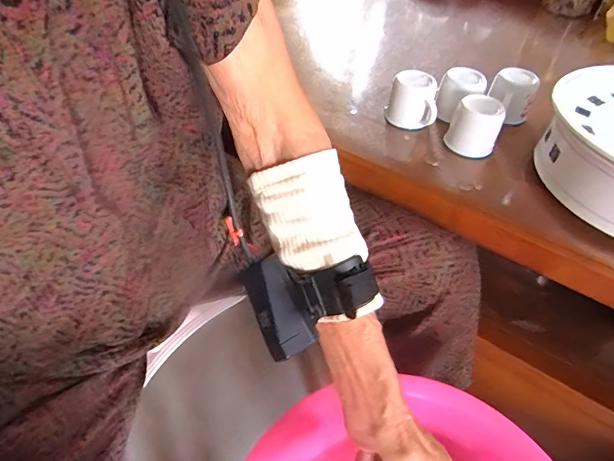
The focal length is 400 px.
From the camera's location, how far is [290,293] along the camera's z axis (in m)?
0.287

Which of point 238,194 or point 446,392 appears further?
point 238,194

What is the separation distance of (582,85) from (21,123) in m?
0.503

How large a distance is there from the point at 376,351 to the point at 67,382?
0.270 metres

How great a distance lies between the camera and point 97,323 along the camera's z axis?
0.336 meters

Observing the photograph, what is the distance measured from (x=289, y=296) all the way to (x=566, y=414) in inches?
18.05

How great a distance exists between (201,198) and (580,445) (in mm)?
582

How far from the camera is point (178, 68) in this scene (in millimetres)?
260

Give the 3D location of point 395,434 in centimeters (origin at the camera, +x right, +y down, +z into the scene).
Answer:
(6.3, 14.5, 28.7)

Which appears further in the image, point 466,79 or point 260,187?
point 466,79

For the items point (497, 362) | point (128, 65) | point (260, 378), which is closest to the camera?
point (128, 65)

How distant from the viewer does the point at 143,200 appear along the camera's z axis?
13.38 inches

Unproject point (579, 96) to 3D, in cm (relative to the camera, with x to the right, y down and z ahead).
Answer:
(28.7, -14.1, 42.4)

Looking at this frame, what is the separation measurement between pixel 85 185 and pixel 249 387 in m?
0.581

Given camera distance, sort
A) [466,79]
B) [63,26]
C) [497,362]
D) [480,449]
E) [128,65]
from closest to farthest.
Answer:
1. [63,26]
2. [128,65]
3. [480,449]
4. [466,79]
5. [497,362]

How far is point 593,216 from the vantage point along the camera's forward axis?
14.63 inches

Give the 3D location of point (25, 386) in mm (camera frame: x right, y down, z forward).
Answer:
(-228, 127, 327)

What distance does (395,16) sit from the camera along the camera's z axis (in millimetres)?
1113

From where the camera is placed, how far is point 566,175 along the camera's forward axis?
38.4 centimetres

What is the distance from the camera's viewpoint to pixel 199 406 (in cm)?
72.7

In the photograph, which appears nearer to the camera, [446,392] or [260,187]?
[260,187]

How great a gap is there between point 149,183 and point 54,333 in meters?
0.145

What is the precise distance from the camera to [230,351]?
0.771m
